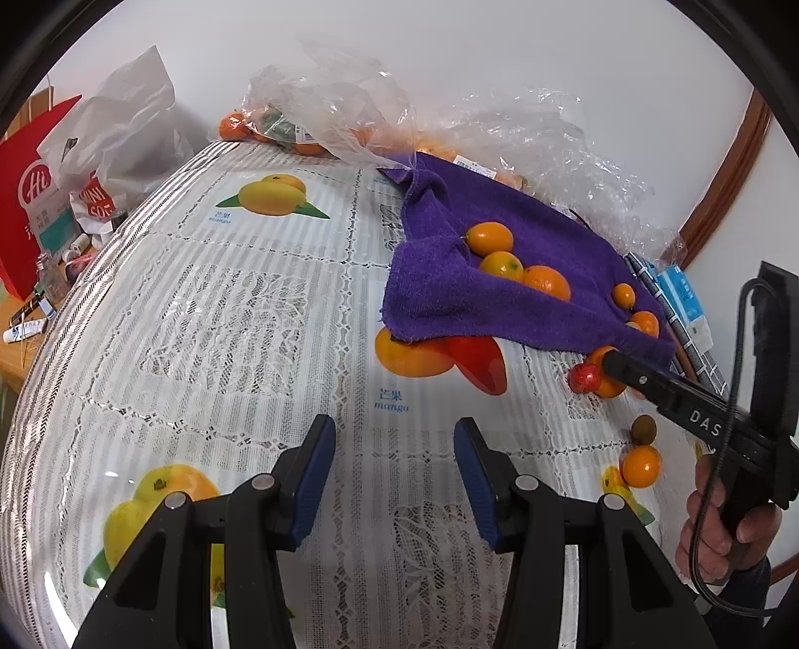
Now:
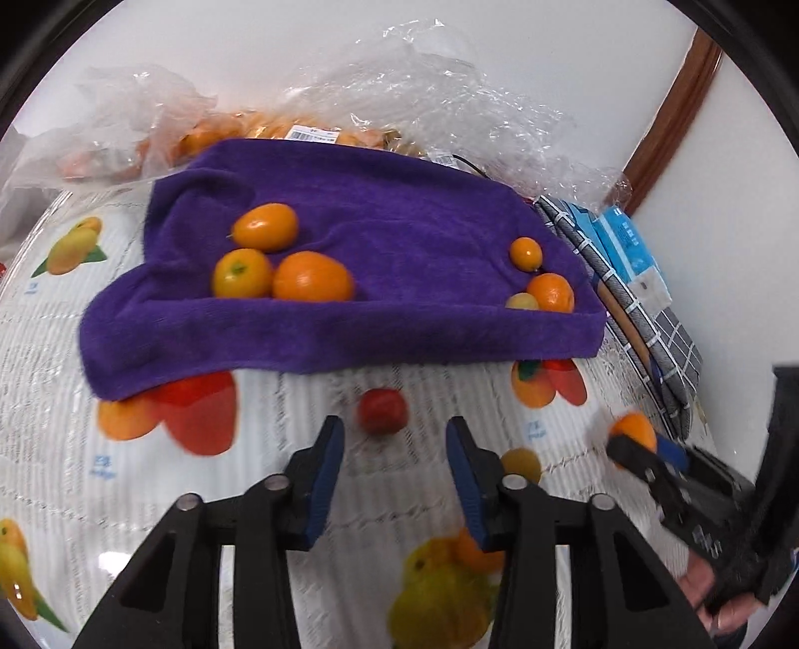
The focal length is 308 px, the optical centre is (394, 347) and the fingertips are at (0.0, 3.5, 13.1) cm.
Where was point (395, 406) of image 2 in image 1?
[597, 375]
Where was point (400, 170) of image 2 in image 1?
[540, 216]
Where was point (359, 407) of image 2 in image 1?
[568, 376]
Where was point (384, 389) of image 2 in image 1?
[590, 364]
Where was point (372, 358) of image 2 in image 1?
[577, 346]
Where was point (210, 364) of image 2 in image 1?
[485, 328]
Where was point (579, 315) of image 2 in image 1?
[663, 342]
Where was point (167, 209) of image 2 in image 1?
[419, 198]
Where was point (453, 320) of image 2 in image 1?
[613, 329]
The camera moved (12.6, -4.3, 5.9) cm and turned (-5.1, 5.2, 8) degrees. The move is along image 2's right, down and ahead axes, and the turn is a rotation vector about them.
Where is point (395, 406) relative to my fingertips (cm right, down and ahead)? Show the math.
Same point in image 1: (597, 375)
Lens distortion: too large to triangulate
Depth by eye ≈ 13.6 cm
Right of the camera = (x - centre x) · depth / focal length = (395 - 394) · 13.6 / 308 = 0.0 cm
Down from the camera = (y - centre y) · depth / focal length = (406 - 347) · 13.6 / 308 = 2.6 cm
From the fingertips = (right, down, depth) - fingertips = (0.0, 2.6, 13.6) - (0.0, 3.5, 13.1) = (0.0, -0.9, 0.5) cm
Between the fingers? maybe
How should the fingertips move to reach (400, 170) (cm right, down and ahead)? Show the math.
Same point in image 1: (540, 216)
Lens distortion: too large to triangulate
Depth by eye ≈ 27.5 cm
Right of the camera ≈ 0.6 cm
Down from the camera ≈ -17.9 cm
From the fingertips = (right, down, depth) - fingertips = (0.6, -17.9, 27.5) - (0.0, 3.5, 13.1) = (0.6, -21.4, 14.4) cm
Between the fingers? no
